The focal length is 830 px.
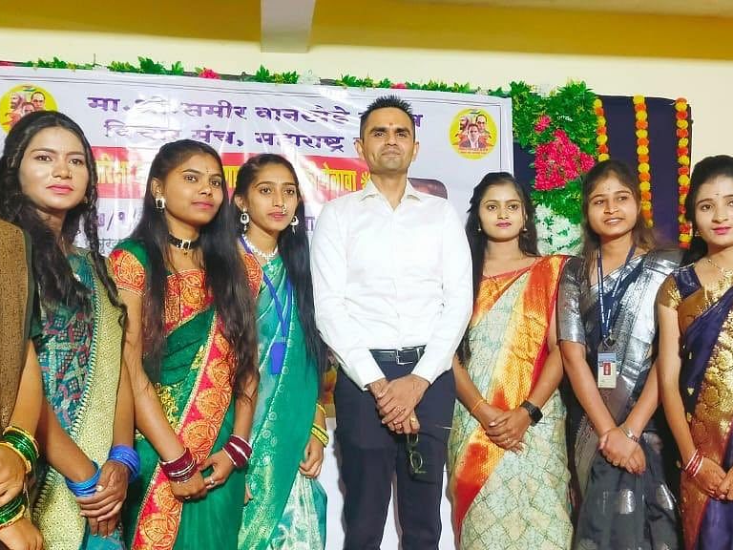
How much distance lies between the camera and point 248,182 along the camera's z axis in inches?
125

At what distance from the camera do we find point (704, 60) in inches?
201

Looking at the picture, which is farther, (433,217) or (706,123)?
(706,123)

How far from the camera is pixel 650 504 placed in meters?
2.98

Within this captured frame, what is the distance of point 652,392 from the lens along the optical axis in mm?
3020

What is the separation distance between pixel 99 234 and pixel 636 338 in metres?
2.54

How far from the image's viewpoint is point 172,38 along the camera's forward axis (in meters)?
4.60

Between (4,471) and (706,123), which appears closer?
(4,471)

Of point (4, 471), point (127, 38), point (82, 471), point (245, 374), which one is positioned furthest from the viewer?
point (127, 38)

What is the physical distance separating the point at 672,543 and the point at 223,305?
5.93ft

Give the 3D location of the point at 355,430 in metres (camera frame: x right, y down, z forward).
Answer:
(-0.04, 0.54, 2.87)

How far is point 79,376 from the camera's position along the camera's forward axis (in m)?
2.34

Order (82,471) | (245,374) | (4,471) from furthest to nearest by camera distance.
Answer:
(245,374) > (82,471) > (4,471)

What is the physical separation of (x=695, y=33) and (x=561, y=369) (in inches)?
117

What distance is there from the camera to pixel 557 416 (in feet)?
10.6

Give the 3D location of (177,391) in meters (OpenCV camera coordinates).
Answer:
(-0.62, 0.38, 2.73)

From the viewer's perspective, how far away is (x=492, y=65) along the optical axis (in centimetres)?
486

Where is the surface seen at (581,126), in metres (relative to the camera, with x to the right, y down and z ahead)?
(1.17, -0.81, 4.45)

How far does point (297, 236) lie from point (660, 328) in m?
1.42

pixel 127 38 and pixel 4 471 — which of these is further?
pixel 127 38

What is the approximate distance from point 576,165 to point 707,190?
149 cm

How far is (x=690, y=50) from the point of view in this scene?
5.08 metres

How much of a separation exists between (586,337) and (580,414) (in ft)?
0.99
